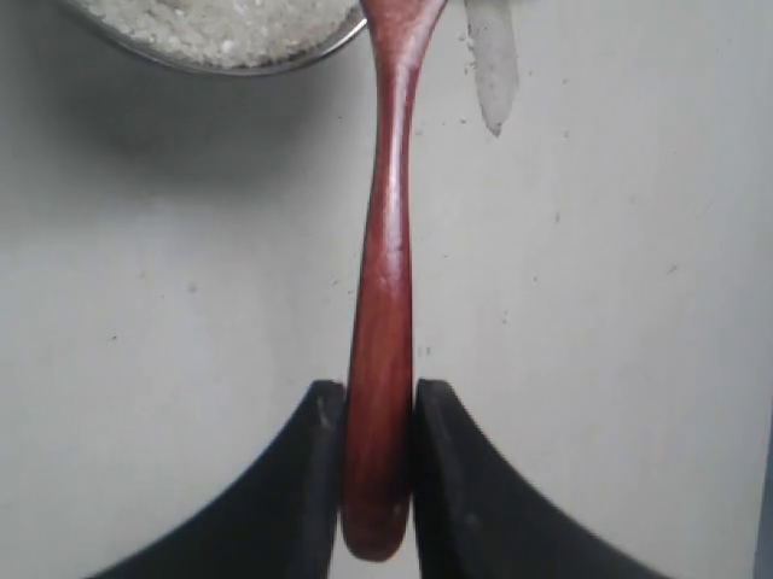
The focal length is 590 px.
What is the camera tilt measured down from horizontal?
54 deg

